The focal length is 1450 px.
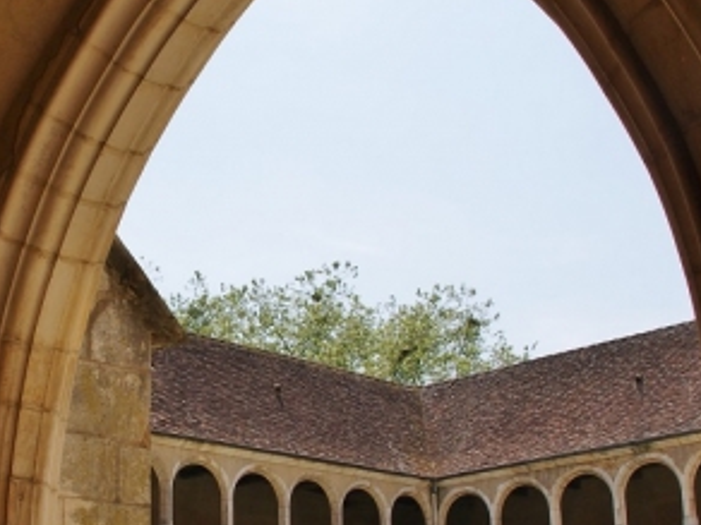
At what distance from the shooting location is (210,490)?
77.4ft

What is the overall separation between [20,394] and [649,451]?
63.9ft

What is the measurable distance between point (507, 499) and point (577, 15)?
23430 millimetres

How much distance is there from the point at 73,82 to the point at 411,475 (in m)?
21.6

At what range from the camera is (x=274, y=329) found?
3607 centimetres

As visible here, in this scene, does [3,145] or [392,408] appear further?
[392,408]

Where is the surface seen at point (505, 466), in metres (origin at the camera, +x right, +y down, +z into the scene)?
(2.67, 3.55, 25.43)

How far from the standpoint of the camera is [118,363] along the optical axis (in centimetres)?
569

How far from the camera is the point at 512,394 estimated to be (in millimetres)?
27292

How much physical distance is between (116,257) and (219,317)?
97.6 ft

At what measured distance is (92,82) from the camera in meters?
5.23

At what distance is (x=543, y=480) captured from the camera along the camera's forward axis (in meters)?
24.9

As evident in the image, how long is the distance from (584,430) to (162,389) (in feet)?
24.0

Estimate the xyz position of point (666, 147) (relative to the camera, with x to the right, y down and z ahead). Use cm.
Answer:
(67, -25, 324)

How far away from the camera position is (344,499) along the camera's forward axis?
25.4 meters

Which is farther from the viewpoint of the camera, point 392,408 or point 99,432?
point 392,408

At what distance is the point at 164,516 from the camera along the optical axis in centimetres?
2169

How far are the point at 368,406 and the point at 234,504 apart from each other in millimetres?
4031

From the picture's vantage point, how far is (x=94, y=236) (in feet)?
17.9

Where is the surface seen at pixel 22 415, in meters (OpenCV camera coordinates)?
(-1.19, 0.56, 5.16)
